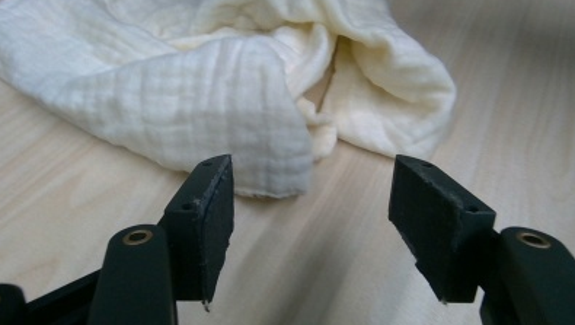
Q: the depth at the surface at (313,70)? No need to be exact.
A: I'd estimate 15 cm.
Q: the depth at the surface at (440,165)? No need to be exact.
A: I'd estimate 15 cm.
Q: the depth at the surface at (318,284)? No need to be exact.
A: I'd estimate 12 cm.
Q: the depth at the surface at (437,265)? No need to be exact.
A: I'd estimate 8 cm.
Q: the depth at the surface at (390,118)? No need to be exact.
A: I'd estimate 16 cm.
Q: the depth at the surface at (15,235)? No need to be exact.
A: I'd estimate 13 cm.
